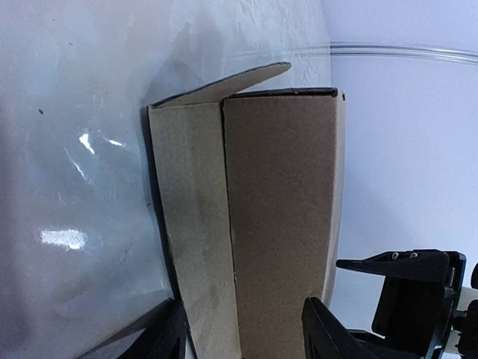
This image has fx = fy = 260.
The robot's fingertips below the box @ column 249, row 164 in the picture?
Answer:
yes
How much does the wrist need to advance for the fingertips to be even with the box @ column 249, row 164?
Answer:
approx. 5 cm
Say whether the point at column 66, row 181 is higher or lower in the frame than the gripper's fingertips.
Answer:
higher
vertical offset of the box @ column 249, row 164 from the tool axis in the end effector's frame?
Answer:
4 cm up
